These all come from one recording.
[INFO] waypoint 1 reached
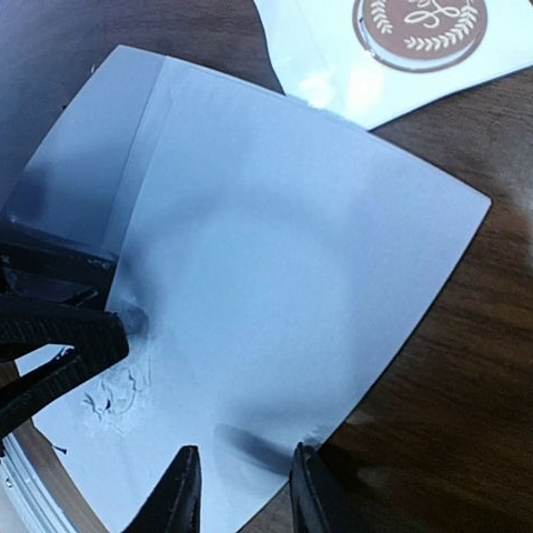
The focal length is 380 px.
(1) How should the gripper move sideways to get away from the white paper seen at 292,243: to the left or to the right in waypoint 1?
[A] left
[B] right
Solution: [A] left
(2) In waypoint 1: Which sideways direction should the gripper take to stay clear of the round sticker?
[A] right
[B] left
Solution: [B] left
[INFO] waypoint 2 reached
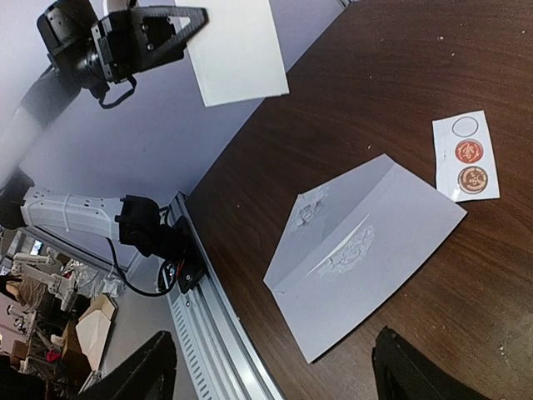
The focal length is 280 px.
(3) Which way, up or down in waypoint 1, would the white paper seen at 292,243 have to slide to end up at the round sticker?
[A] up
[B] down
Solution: [A] up
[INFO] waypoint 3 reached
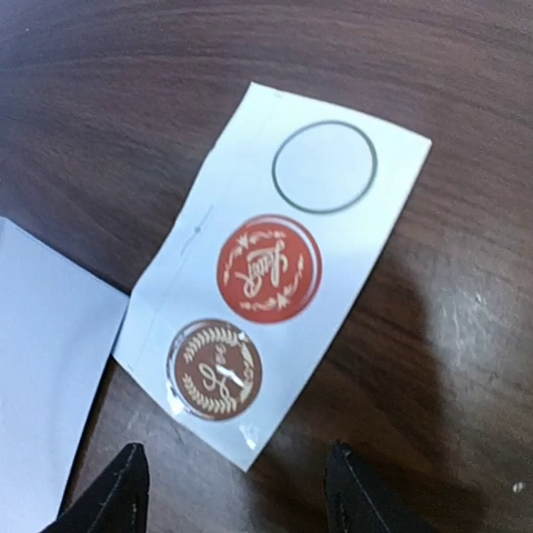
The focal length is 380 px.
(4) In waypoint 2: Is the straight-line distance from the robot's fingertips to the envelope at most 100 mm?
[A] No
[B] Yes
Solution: [A] No
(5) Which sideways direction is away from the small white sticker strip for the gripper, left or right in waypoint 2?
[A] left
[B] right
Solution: [A] left
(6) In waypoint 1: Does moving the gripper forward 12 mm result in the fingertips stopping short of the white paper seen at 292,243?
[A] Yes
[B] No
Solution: [A] Yes
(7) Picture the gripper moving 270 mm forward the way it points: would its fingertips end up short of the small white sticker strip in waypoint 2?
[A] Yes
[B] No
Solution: [B] No
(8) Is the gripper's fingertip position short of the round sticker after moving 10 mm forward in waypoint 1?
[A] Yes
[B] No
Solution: [A] Yes
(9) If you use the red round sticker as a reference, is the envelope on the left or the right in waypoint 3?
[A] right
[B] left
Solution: [B] left
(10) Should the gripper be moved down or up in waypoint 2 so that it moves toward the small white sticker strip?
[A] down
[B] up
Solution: [B] up
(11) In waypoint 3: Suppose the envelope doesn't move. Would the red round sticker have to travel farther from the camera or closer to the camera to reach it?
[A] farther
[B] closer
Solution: [A] farther
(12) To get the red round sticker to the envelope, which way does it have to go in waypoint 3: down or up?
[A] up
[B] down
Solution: [B] down
